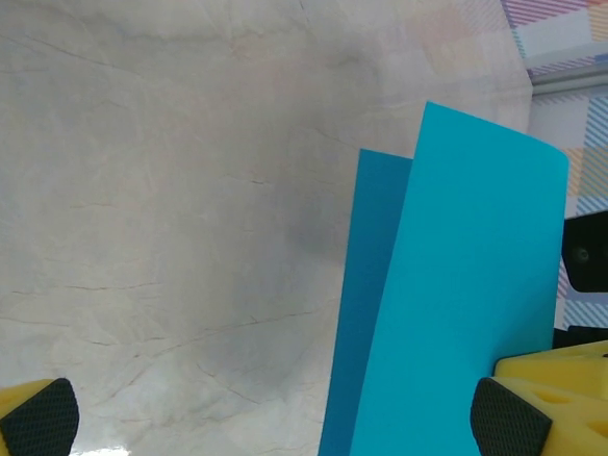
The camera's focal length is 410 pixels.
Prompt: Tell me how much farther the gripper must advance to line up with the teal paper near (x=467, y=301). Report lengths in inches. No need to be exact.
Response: 3 inches more.

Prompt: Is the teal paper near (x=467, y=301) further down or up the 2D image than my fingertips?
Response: In the 2D image, the teal paper near (x=467, y=301) appears further up.

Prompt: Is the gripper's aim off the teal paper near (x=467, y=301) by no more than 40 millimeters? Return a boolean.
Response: false

